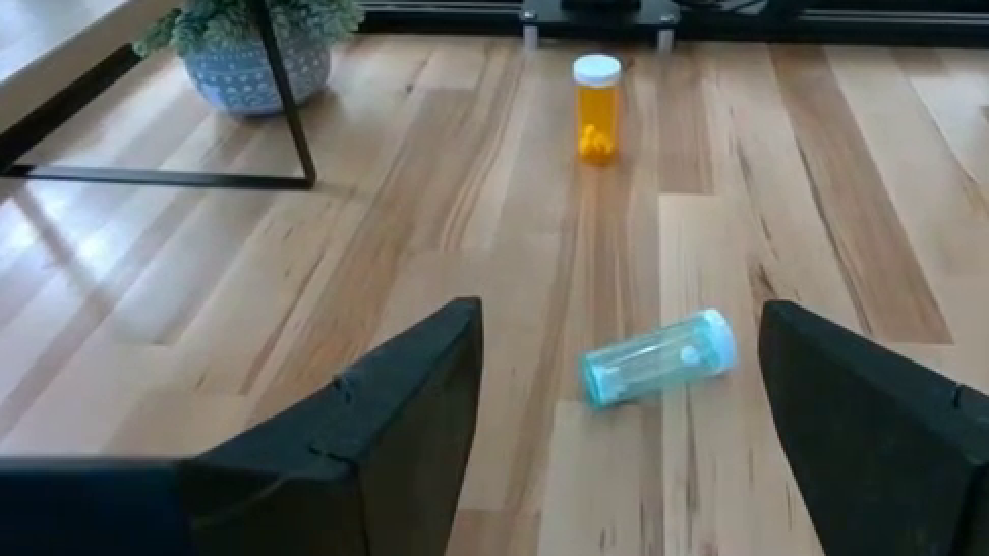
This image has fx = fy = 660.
### Figure out the distance from the fingertips to the upright orange bottle. Use meters. Digits only.
0.29

